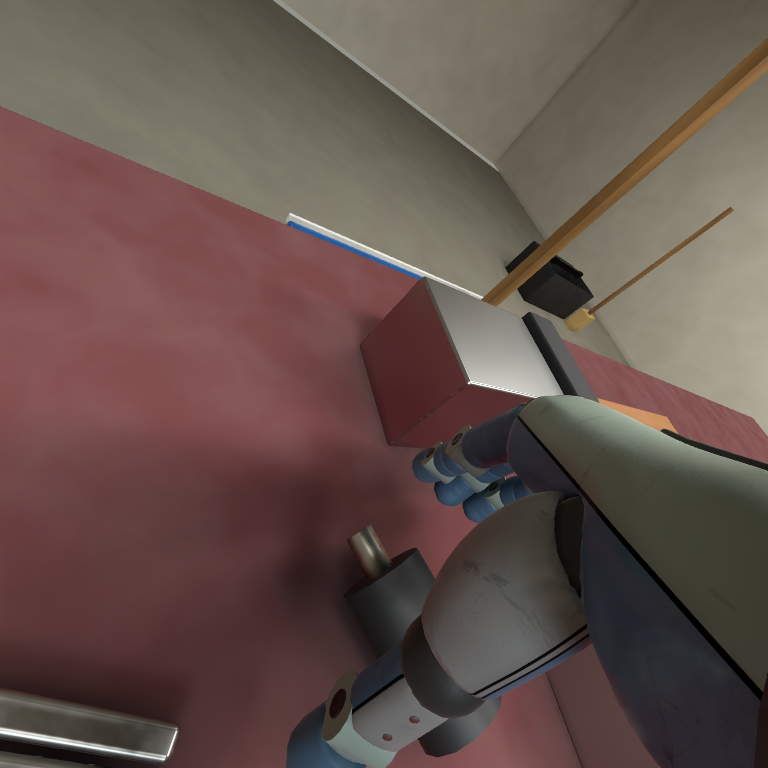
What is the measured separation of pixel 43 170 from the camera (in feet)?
0.68

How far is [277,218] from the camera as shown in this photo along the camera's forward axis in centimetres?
184.2

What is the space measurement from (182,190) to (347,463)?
0.20 meters

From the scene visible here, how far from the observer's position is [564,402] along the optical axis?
0.10 metres

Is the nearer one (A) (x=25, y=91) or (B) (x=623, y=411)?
(B) (x=623, y=411)

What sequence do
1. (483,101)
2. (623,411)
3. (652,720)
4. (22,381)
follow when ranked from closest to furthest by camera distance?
(652,720), (22,381), (623,411), (483,101)

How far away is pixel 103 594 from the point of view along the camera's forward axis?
0.13m

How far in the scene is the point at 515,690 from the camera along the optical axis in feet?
0.67

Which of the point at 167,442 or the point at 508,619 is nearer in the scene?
the point at 508,619

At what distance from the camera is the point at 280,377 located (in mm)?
227

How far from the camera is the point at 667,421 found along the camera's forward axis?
536 mm

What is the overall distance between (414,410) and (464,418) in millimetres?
30

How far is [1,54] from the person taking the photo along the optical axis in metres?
1.39

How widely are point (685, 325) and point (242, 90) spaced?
4.00m

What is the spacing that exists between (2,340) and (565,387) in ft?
0.93

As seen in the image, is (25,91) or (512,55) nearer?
(25,91)

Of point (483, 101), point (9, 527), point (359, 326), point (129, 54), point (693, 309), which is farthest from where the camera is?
point (483, 101)

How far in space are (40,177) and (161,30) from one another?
2.77 meters

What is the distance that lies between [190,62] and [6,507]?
277.4cm

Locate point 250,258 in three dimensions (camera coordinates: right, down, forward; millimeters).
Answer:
(-84, -79, 267)

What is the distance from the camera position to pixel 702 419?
81.9 centimetres

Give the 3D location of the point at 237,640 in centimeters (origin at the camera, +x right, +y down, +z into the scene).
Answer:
(-5.1, 8.9, 14.7)

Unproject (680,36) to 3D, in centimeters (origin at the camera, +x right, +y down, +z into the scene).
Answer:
(298.5, -349.9, 426.9)
